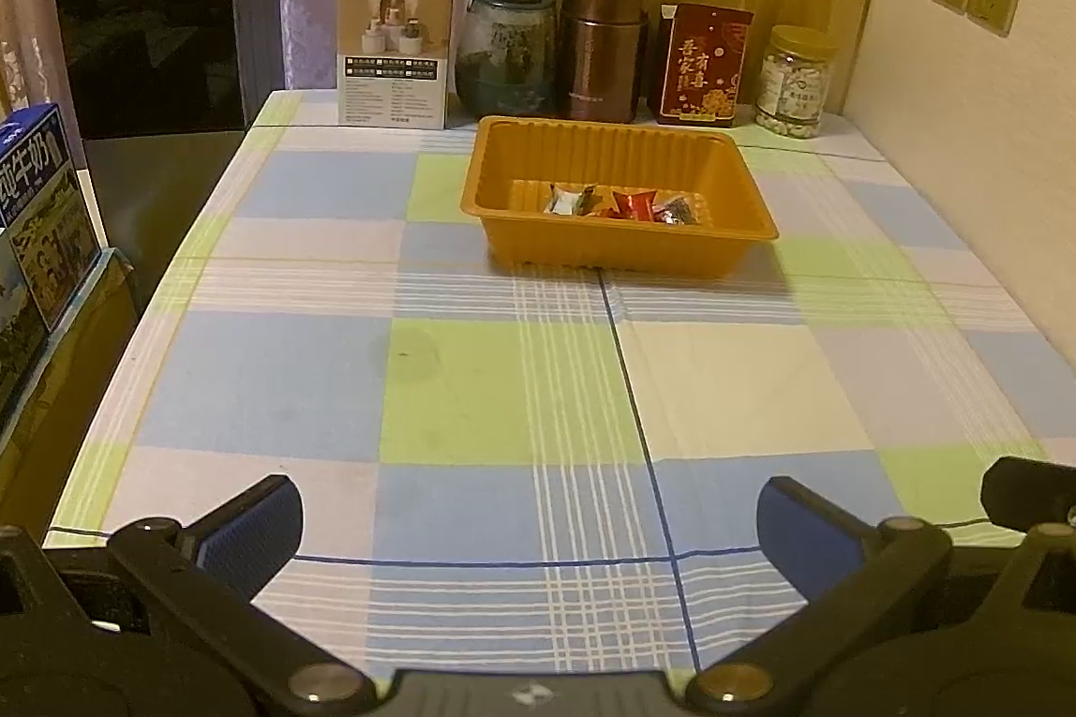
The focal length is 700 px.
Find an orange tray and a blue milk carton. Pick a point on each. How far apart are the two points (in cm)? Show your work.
Orange tray: pixel (520, 156), depth ≈ 74.2 cm
Blue milk carton: pixel (15, 182), depth ≈ 76.5 cm
Gap across the image ≈ 70.4 cm
Depth gap = 76.5 - 74.2 = 2.3 cm
Total distance = √(gap across the image² + depth gap²) = √(70.4² + 2.3²) = 70.4 cm
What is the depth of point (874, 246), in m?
0.700
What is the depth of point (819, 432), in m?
0.484
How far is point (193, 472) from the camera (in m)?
0.409
